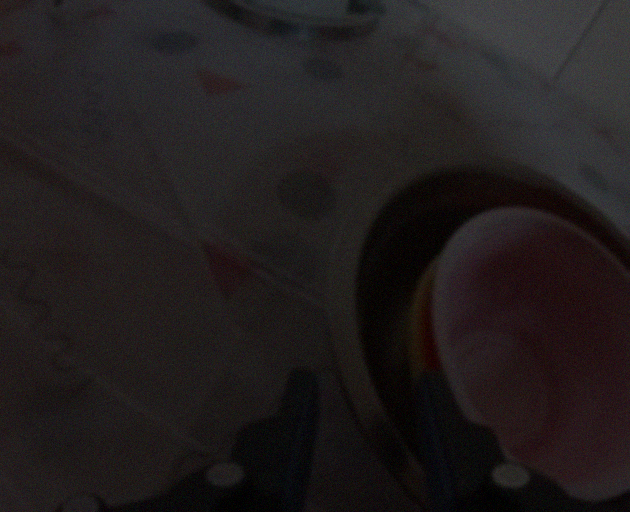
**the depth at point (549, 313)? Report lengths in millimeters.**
approx. 181 millimetres

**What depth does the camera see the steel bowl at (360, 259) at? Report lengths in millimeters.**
approx. 151 millimetres

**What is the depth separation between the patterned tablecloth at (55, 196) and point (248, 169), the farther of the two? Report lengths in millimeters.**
approx. 39 millimetres

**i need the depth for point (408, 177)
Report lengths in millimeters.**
approx. 174 millimetres

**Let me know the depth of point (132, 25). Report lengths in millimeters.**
approx. 287 millimetres

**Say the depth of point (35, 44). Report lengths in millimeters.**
approx. 253 millimetres

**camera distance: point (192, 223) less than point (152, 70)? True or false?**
true

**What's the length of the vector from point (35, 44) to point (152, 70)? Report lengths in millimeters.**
approx. 90 millimetres

